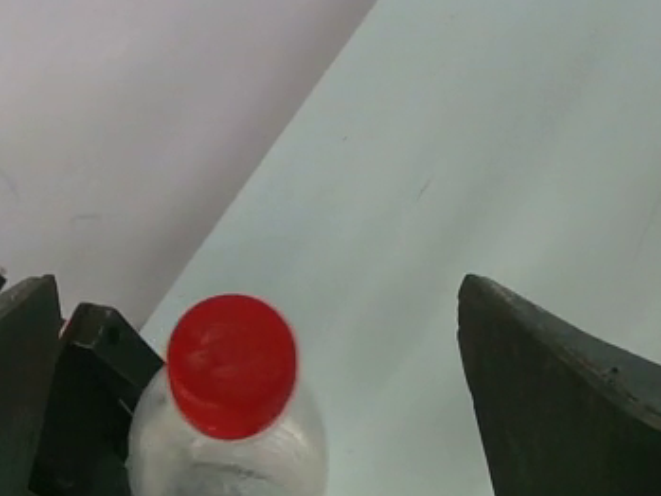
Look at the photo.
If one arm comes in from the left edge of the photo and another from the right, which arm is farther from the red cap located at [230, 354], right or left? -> Right.
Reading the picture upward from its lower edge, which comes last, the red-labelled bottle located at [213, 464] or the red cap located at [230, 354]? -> The red cap.
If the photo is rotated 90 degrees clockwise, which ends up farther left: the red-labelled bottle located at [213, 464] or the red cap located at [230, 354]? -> The red-labelled bottle.
